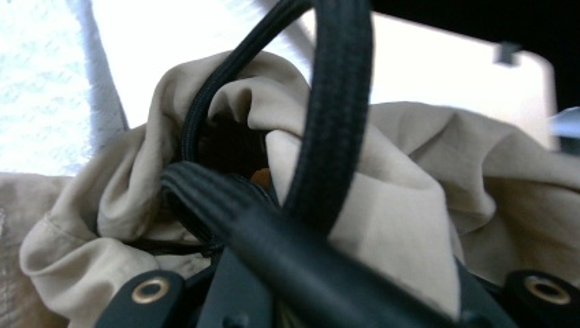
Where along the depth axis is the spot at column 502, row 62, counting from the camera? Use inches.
It's about 13.4 inches away.
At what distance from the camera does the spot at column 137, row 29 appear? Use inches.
Estimated at 13.1 inches.
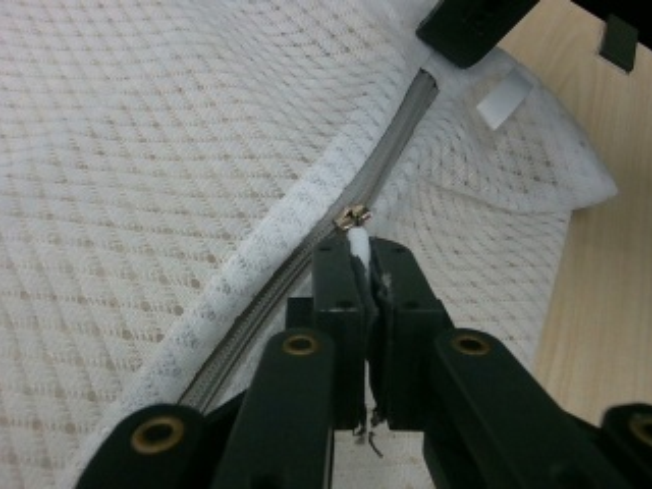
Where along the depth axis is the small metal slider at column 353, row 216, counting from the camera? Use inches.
It's about 5.5 inches away.
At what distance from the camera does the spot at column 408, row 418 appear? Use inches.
Estimated at 3.0 inches.
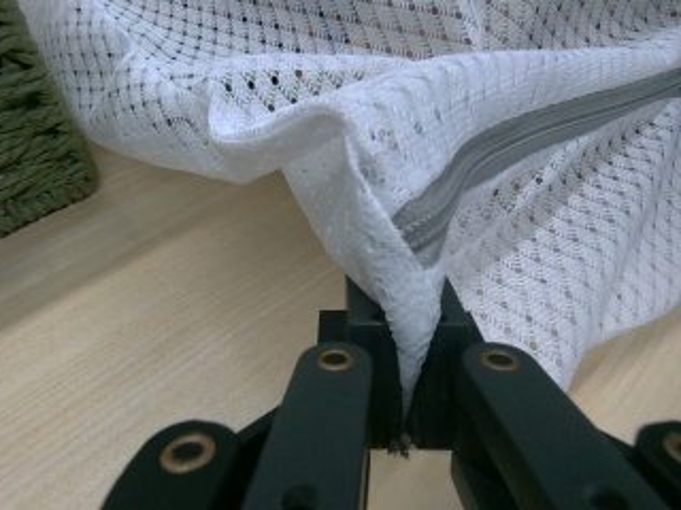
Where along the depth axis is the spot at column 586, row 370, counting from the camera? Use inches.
It's about 6.4 inches away.
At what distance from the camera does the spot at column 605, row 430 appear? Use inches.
Estimated at 5.9 inches.
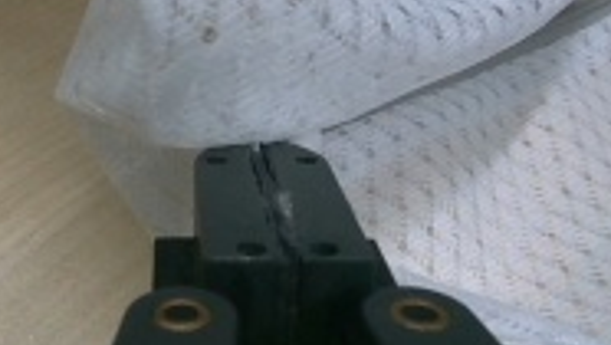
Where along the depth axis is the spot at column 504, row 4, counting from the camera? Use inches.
It's about 5.3 inches away.
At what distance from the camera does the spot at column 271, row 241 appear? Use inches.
Estimated at 3.2 inches.
